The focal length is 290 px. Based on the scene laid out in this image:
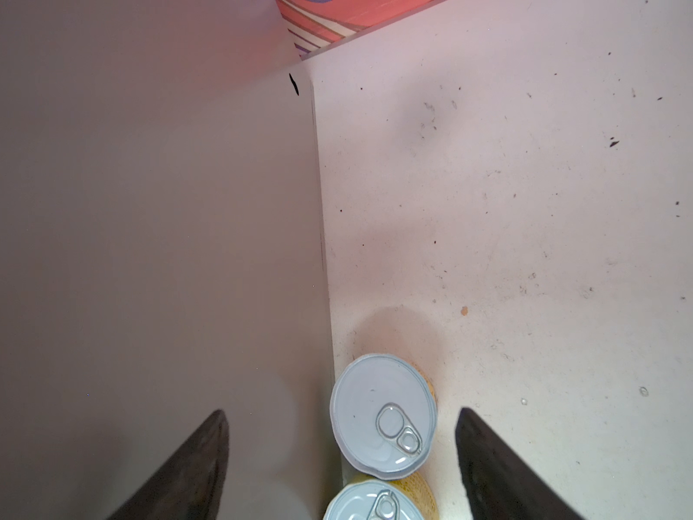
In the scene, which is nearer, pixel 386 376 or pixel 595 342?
pixel 386 376

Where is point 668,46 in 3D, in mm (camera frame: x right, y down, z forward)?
(305, -190, 288)

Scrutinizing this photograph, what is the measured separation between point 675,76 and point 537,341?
265 mm

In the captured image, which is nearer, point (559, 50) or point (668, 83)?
point (668, 83)

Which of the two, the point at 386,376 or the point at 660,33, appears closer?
the point at 386,376

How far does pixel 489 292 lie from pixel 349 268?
0.445ft

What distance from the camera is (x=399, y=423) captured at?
202mm

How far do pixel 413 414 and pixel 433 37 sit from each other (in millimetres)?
411

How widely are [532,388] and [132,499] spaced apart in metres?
0.264

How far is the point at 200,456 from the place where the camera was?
0.242ft

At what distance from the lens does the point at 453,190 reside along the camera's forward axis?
306 mm

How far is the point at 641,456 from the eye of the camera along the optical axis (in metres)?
0.207

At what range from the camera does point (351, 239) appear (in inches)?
12.68

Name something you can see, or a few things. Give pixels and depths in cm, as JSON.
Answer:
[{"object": "yellow-sided pull-tab tin", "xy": [381, 416], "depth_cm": 20.6}]

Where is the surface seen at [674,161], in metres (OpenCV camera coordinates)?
(0.277, -0.078, 0.256)

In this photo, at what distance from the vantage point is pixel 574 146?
28.4cm

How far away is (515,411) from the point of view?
234 millimetres

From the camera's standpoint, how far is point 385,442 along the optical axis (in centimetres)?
20.1
